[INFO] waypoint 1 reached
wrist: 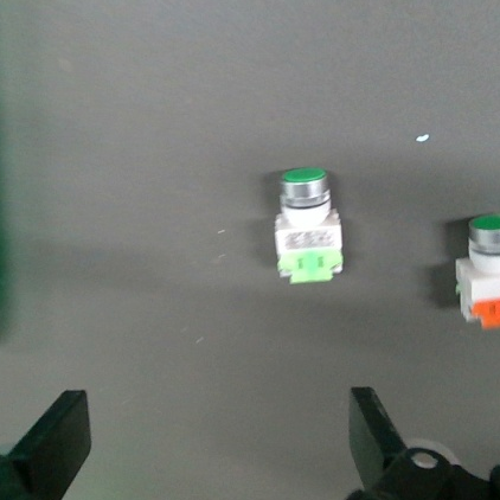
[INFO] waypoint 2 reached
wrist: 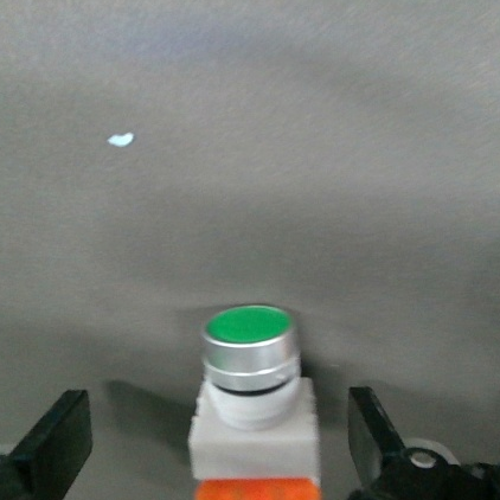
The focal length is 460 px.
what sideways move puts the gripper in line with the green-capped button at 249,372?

Right by 1 cm

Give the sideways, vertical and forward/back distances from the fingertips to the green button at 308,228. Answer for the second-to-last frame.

Right by 4 cm; up by 6 cm; forward by 10 cm

